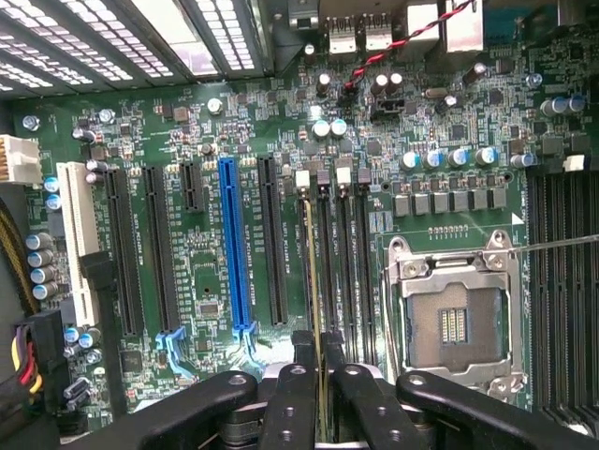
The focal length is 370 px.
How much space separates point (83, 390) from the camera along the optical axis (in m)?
0.209

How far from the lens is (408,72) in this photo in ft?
0.645

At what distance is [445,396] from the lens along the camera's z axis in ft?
0.309

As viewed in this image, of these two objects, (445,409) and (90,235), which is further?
(90,235)

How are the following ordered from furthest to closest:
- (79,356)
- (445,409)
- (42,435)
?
(79,356), (42,435), (445,409)

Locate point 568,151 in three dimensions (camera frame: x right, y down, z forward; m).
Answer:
(0.146, -0.042, 0.196)

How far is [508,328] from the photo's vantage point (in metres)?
0.204

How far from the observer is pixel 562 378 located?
20.6cm

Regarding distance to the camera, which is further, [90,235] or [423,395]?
[90,235]

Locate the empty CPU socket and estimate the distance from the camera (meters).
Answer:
(453,323), 0.204 meters

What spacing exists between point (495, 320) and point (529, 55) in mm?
144

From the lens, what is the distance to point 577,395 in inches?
8.11

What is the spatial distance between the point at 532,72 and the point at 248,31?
15.4cm

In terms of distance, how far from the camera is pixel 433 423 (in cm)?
9.6

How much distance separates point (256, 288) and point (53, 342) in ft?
0.374

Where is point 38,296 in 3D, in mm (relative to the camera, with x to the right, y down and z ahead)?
(-142, 37, 199)

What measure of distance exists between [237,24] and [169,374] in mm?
183

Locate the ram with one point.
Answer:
(313,272)

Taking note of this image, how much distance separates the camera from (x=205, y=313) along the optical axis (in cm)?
20.7
